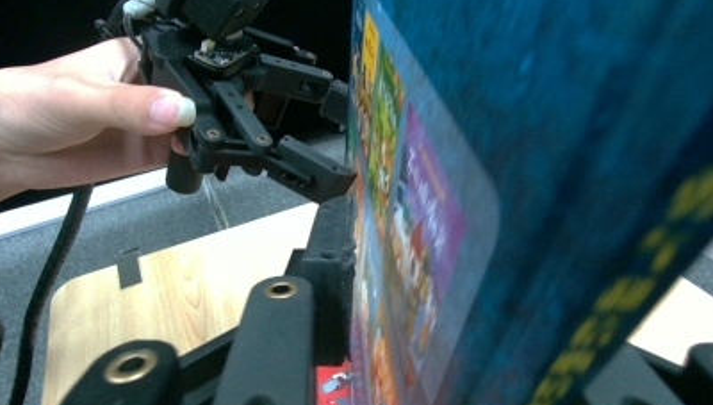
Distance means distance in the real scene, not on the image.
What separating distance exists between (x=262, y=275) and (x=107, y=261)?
1.11 m

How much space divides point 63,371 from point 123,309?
6.7 cm

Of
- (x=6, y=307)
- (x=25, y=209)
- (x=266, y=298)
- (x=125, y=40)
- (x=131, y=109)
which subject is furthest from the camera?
(x=25, y=209)

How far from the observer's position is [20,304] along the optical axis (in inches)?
45.60

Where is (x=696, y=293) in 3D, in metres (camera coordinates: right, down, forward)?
(0.351, 0.094, 0.391)

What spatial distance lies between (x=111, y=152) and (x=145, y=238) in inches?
50.11

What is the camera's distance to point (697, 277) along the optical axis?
3.764 ft

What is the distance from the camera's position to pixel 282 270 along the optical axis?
0.42 meters

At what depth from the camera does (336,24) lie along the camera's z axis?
1339 mm

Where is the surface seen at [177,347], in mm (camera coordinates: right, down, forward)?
(-162, 131, 349)

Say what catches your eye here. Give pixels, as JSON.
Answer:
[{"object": "blue picture book", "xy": [523, 193]}]

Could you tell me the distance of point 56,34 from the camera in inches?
38.92

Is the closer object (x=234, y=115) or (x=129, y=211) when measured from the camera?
(x=234, y=115)

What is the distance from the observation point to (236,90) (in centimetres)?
20.4

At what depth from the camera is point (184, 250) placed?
0.44m

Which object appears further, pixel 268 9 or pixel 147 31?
pixel 268 9

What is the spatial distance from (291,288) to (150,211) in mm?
1569

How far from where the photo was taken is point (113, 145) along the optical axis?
0.752ft
